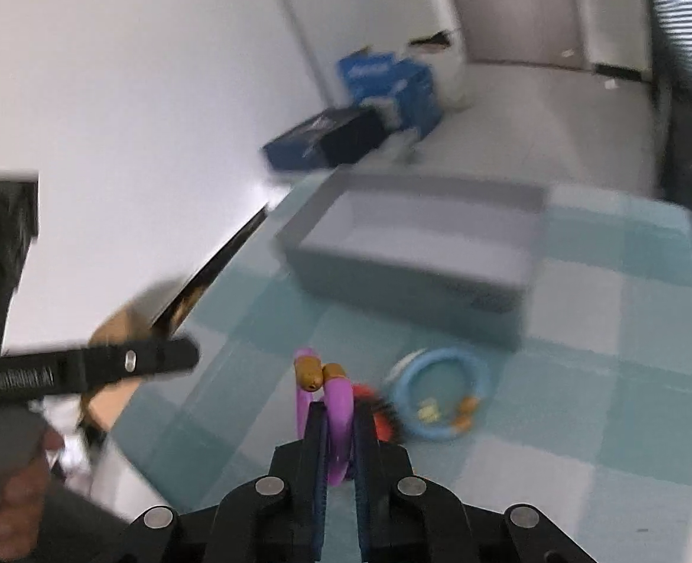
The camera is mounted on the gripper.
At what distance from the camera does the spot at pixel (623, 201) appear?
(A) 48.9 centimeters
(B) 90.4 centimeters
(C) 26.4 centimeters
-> C
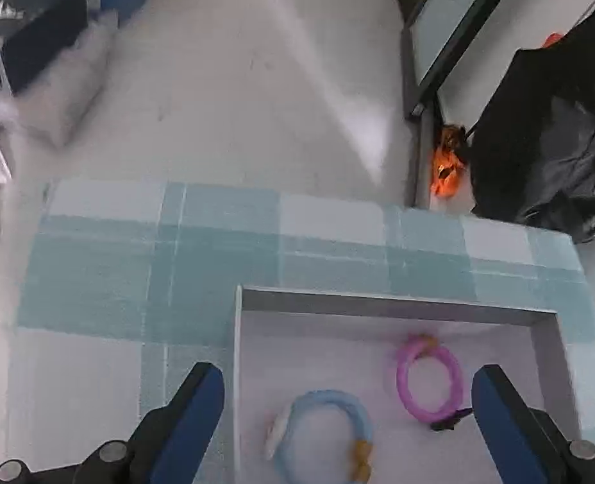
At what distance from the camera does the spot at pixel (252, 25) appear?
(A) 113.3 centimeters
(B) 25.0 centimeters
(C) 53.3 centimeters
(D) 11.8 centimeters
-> A
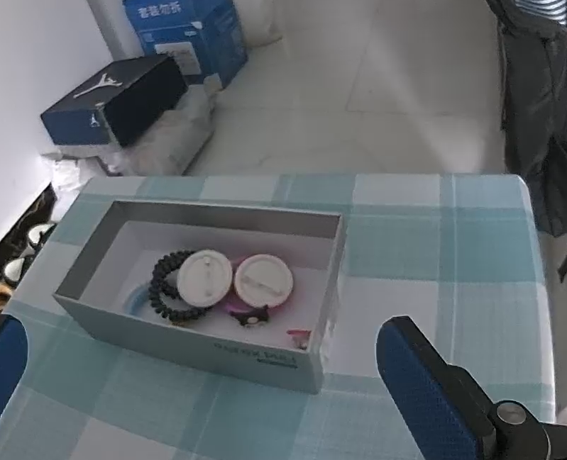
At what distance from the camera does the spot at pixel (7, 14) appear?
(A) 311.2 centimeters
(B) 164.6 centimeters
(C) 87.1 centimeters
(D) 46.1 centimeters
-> C
